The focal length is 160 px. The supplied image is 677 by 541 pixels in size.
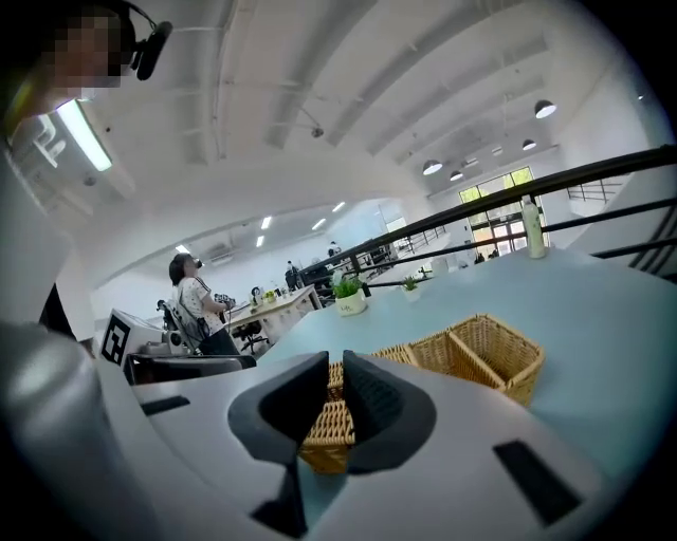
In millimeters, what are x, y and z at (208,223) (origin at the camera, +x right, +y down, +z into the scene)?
(-1973, -742, 1976)

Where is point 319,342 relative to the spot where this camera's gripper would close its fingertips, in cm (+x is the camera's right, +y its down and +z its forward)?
(-5.7, 18.6, 40.5)

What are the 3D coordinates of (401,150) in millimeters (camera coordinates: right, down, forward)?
(1895, -3703, 3981)

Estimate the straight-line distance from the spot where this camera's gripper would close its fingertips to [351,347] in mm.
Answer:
351

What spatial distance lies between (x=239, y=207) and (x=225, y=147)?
105.6cm

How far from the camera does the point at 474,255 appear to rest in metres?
5.628

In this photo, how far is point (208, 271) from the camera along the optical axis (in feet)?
14.963

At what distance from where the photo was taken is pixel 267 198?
8.296ft

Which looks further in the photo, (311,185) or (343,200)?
(343,200)

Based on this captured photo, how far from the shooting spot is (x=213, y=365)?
110 millimetres

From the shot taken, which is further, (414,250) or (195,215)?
(414,250)

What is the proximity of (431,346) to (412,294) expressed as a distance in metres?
0.330

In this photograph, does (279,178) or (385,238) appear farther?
(279,178)

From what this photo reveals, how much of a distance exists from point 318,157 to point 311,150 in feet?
0.787

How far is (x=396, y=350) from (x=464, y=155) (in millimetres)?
6860

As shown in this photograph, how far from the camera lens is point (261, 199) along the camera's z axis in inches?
97.32

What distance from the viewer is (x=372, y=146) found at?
374.8cm

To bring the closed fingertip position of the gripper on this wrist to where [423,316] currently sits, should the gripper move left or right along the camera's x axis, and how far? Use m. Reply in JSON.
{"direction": "right", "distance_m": 0.243}

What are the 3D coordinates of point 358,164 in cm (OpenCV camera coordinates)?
(51.1, -290.1, 379.5)

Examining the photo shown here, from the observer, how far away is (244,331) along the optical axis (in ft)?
8.123

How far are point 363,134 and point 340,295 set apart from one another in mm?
4401

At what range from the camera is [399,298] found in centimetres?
59.6

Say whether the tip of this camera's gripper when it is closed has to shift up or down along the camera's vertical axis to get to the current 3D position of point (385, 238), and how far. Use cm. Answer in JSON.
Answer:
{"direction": "up", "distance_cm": 31.8}

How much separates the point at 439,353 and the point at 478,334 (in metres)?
0.068

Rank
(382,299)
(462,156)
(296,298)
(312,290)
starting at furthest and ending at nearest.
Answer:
(462,156) → (312,290) → (296,298) → (382,299)

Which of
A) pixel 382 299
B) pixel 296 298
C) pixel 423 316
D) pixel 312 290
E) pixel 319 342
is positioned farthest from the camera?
pixel 312 290

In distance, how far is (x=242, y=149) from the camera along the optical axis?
2.259 metres
